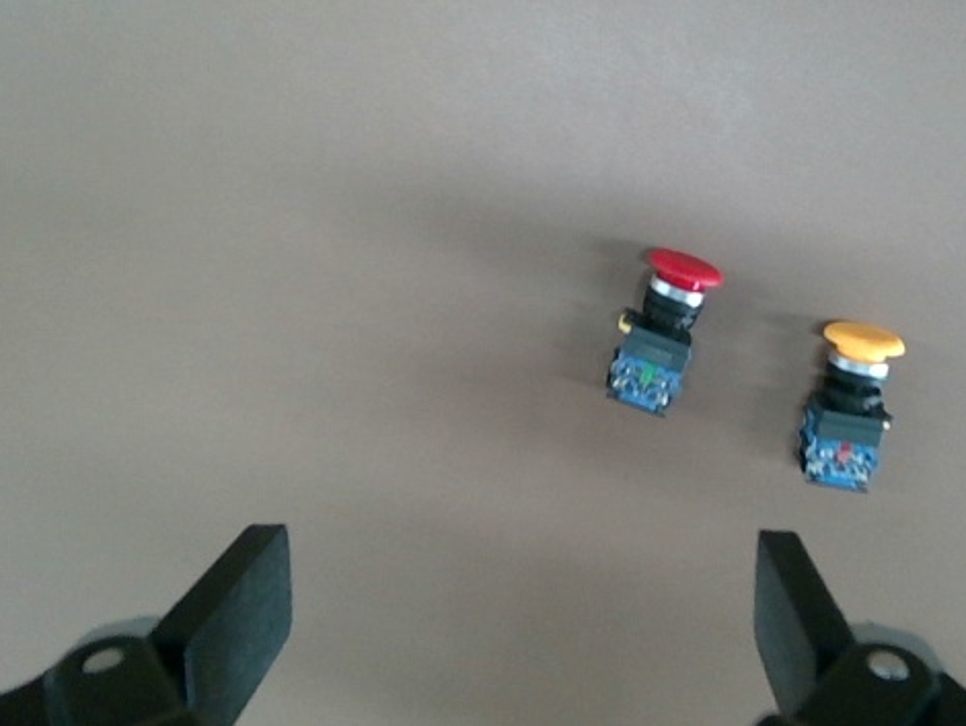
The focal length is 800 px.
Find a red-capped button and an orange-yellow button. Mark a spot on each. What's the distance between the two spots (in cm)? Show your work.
Red-capped button: pixel (681, 268), depth ~ 39.0 cm
Orange-yellow button: pixel (858, 340), depth ~ 38.7 cm
Difference in the image plane ~ 9.3 cm
Depth difference = 39.0 - 38.7 = 0.3 cm
Straight-line distance = sqrt(difference in the image plane**2 + depth difference**2) = sqrt(9.3**2 + 0.3**2) = 9.3 cm
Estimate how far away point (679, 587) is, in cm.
44.4
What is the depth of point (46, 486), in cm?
46.0
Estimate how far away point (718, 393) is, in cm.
42.4
